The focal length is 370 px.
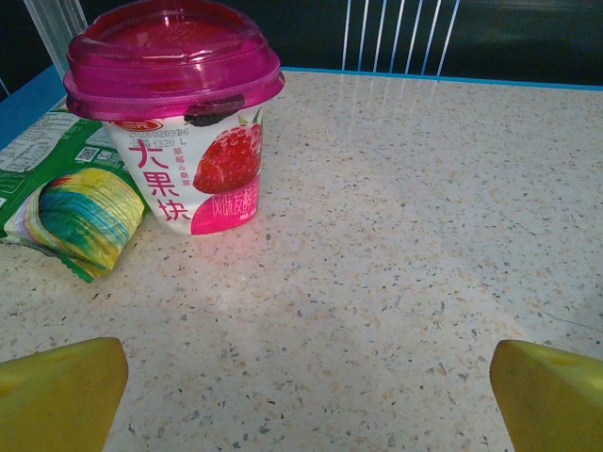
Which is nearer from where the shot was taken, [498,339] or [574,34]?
[498,339]

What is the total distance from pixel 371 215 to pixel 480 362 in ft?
0.355

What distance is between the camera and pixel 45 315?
0.620 ft

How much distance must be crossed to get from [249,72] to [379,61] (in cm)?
30.9

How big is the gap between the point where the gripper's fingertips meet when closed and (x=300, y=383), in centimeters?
8.3

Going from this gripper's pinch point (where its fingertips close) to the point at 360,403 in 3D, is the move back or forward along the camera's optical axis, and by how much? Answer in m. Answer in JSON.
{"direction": "forward", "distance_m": 0.068}

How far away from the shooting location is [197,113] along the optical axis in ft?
0.516

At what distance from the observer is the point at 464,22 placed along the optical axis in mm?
387

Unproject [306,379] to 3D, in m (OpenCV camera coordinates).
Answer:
(0.002, 0.071, 0.168)

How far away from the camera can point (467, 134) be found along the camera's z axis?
1.039 feet

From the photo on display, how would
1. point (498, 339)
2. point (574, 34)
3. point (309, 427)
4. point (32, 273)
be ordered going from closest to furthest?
point (309, 427), point (498, 339), point (32, 273), point (574, 34)

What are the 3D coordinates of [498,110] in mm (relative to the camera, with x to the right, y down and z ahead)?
(188, -109, 346)

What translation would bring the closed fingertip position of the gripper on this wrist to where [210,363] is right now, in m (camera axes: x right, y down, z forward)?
(-0.044, 0.031, 0.080)

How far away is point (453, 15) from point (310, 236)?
313 millimetres

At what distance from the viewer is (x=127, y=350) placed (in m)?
0.177

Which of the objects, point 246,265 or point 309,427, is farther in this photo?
point 246,265

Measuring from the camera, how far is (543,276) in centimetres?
21.1

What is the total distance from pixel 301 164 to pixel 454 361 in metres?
0.173

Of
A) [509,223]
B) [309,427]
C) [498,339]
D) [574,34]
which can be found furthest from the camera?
[574,34]

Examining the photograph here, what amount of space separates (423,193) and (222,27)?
0.549ft

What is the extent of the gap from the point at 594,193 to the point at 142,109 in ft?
0.987

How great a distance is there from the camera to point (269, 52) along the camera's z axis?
0.576ft

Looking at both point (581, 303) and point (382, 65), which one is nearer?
point (581, 303)

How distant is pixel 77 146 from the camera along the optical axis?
0.239m

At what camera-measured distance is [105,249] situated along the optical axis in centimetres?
20.2

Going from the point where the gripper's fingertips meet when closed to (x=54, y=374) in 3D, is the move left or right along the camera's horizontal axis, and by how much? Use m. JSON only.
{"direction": "left", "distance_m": 0.050}

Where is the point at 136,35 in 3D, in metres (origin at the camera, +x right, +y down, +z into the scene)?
(-0.080, -0.092, 0.175)
